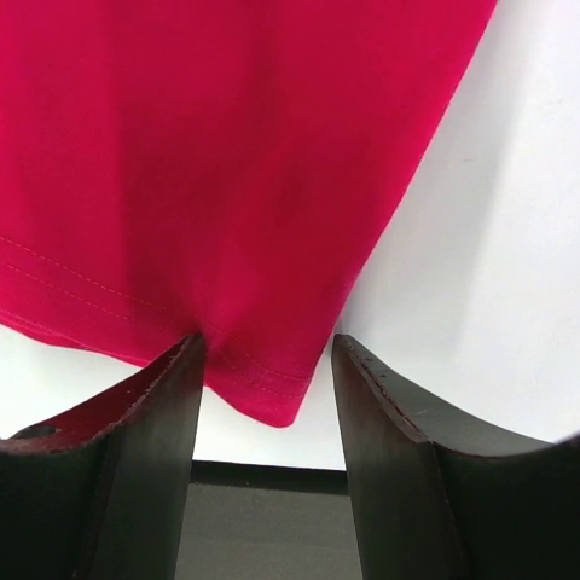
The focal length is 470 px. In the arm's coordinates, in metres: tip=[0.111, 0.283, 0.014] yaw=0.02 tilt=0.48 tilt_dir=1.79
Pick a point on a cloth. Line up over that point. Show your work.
Cloth: at (116, 178)
Where the gripper would land: (267, 346)
Offset right in the image ~ -0.039 m
Offset up in the image ~ 0.053 m
Image right, in the arm's axes = (cos(yaw), sin(yaw)) = (cos(0.02), sin(0.02)) = (1.000, 0.020)
Image up, in the arm's axes = (-sin(yaw), cos(yaw)) = (-0.020, 1.000)
Move = offset right * image right + offset up * image up = -0.039 * (1.000, 0.020) + 0.053 * (-0.020, 1.000) = (-0.040, 0.052) m
New position = tip + move = (0.111, 0.283) + (-0.040, 0.052) = (0.071, 0.335) m
Distance to move = sqrt((-0.040)**2 + 0.052**2) = 0.066 m
Lined up before moving (within 0.02 m)? 0.066 >= 0.02, so no
